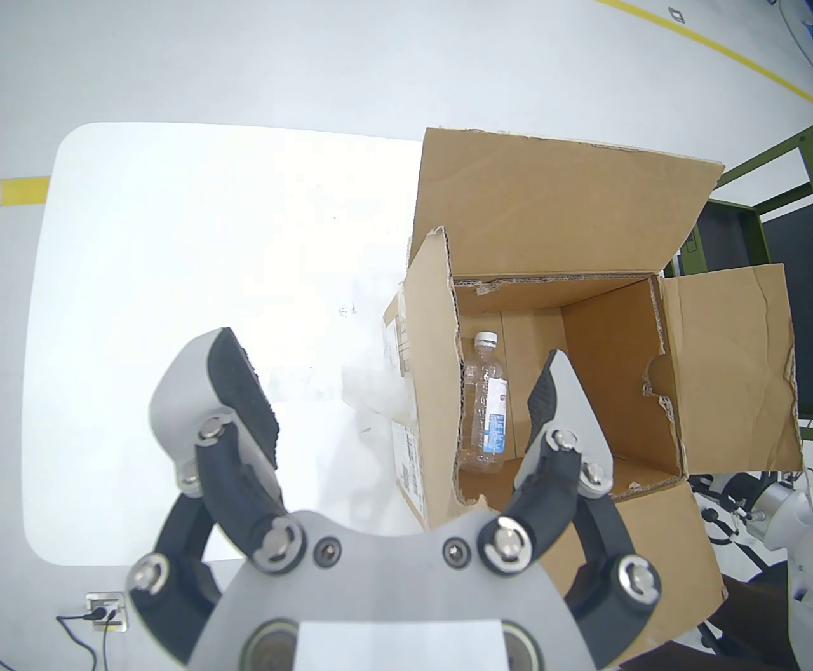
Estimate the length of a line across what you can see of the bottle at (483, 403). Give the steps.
Real span ≈ 18.4 cm
Opposite edges: (480, 472), (488, 331)
Span in pixels = √((488 - 480)² + (472 - 331)²) = 141 px
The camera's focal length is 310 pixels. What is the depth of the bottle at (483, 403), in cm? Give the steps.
Distance = focal length × real span / span in pixels = 310 × 18.4 / 141 = 40.5 cm
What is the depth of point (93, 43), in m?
0.95
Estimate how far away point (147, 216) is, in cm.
39.0
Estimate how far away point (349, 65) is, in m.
1.15
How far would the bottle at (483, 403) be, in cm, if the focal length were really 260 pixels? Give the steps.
Distance = focal length × real span / span in pixels = 260 × 18.4 / 141 = 33.9 cm
